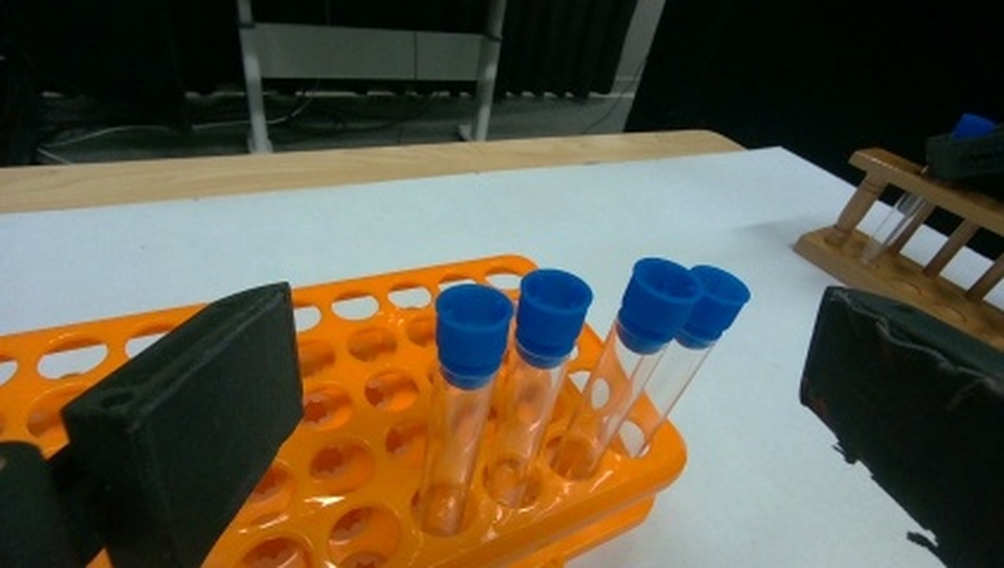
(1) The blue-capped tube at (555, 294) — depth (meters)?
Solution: 0.119 meters
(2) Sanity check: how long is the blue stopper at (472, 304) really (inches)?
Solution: 0.9 inches
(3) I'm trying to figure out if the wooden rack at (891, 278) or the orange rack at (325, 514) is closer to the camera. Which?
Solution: the orange rack
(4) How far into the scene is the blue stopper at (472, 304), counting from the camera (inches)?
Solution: 4.3 inches
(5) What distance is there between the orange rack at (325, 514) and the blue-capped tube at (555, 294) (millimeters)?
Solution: 87 millimeters
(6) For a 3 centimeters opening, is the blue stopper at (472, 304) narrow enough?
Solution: yep
